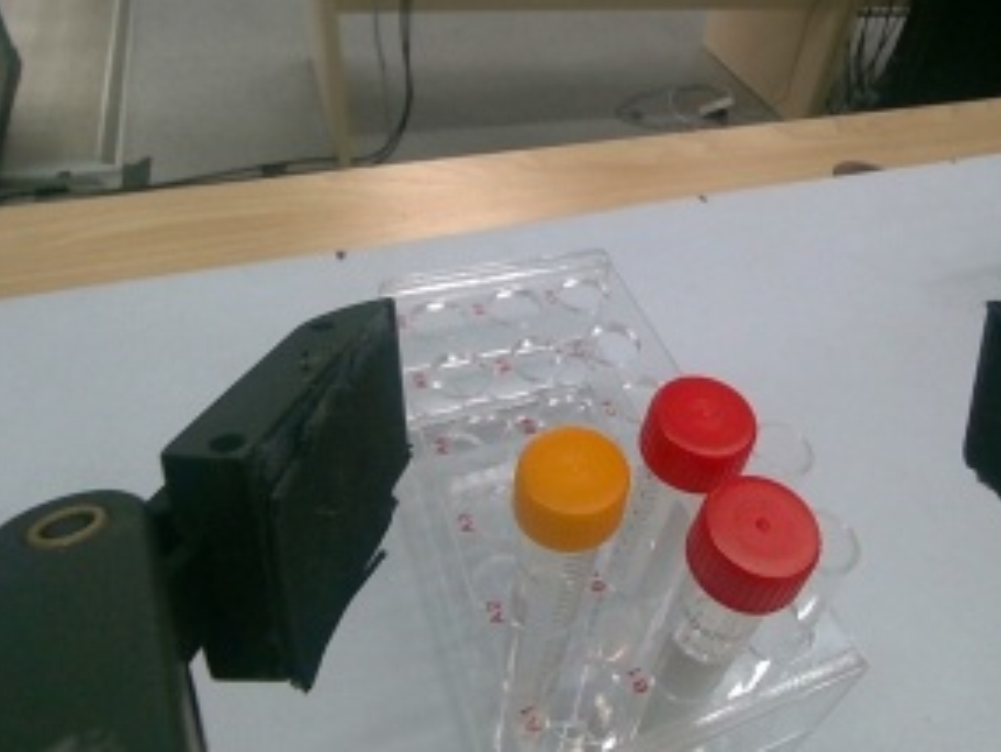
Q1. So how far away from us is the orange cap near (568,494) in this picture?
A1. 13.3 cm

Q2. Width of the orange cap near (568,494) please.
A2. 2.0 cm

